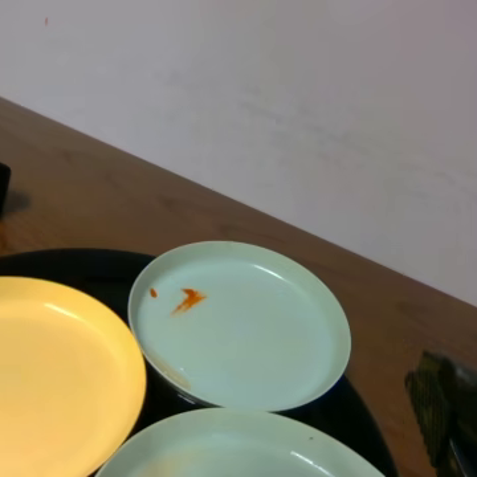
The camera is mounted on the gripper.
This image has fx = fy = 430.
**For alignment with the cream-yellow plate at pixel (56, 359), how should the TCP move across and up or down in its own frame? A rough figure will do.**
Left: 10 cm, down: 14 cm.

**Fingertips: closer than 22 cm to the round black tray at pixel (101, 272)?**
No.

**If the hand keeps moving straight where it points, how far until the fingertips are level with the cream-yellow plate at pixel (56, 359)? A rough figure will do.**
17 cm.

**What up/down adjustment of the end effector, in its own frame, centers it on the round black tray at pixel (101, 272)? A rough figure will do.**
Down: 13 cm.

